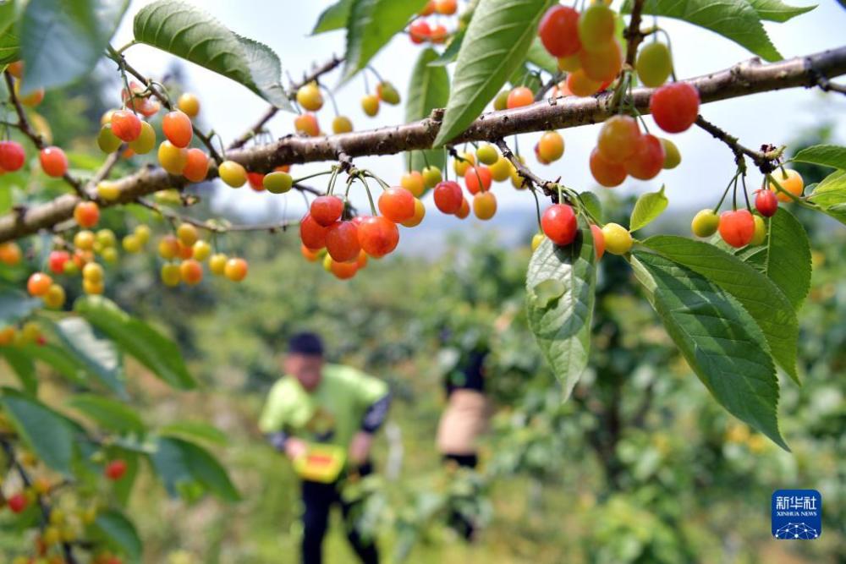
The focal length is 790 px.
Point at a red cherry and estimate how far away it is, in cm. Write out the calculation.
Pixel: (674, 106)
Edges: (659, 127), (690, 85)
Apparent size = sqrt((690 - 659)^2 + (127 - 85)^2) = 52 px
Real size: about 1.8 cm
Depth = focal length * real size / apparent size = 790 * 1.8 / 52 = 27.3 cm
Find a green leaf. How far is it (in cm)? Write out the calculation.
Pixel: (715, 341)
Edges: (640, 251), (788, 449)
Apparent size = sqrt((788 - 640)^2 + (449 - 251)^2) = 247 px
Real size: about 9.2 cm
Depth = focal length * real size / apparent size = 790 * 9.2 / 247 = 29.4 cm
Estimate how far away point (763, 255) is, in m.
0.350
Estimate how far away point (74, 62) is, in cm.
22.1
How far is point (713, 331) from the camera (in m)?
0.297
